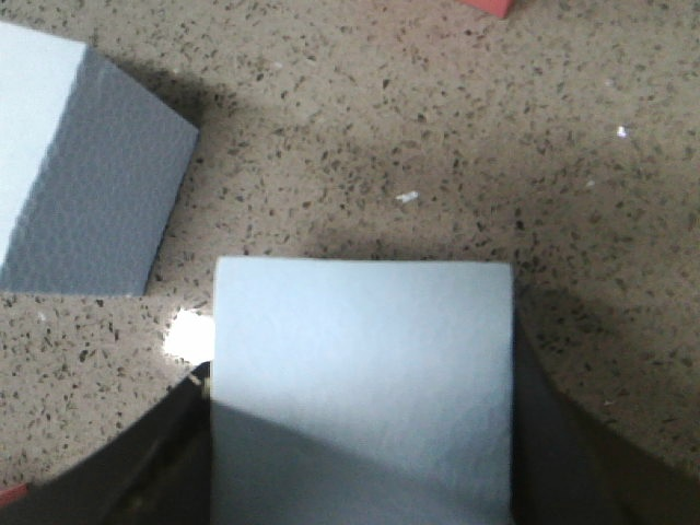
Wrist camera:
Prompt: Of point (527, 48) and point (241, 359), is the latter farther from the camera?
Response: no

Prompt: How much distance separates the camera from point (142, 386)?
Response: ~17.3 centimetres

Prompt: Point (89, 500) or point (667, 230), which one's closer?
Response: point (89, 500)

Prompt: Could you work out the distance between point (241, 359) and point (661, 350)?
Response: ~11.9 centimetres

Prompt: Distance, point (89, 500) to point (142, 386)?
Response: ~11.2 centimetres

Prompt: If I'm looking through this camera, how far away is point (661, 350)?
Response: ~15.1 centimetres

